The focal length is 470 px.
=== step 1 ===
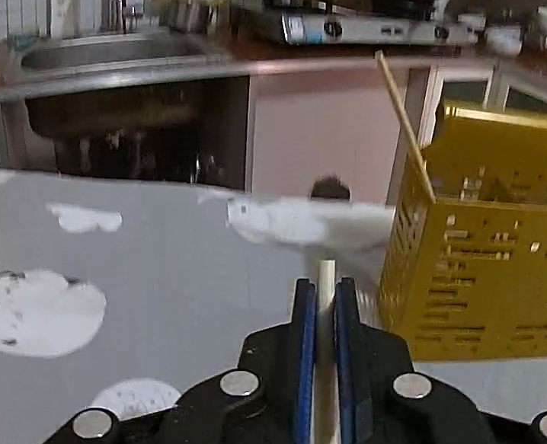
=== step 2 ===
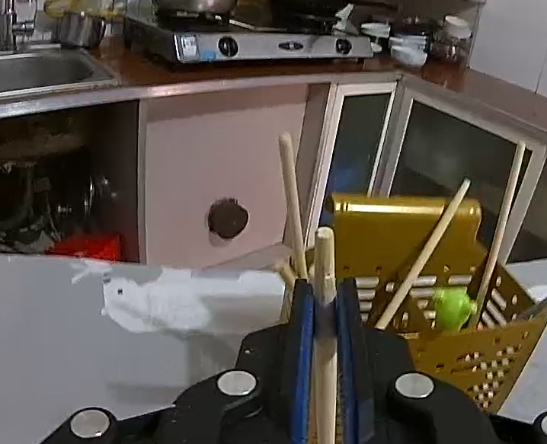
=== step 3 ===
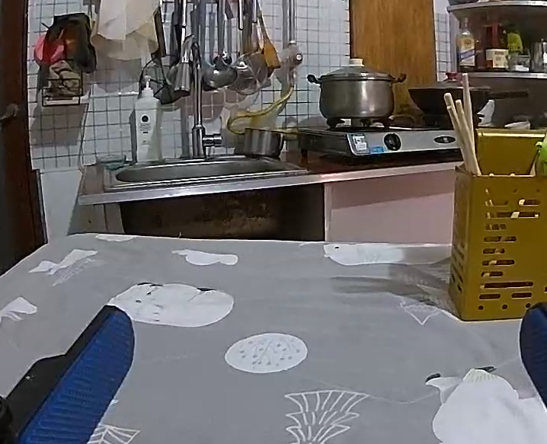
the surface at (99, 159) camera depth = 1525 mm
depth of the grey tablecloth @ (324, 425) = 261 mm
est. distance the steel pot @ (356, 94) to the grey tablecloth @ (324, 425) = 1265 mm
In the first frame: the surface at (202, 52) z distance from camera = 1053 mm
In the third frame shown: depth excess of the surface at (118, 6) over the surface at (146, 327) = 896 mm
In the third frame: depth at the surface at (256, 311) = 420 mm
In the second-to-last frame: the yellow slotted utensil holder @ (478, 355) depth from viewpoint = 249 mm
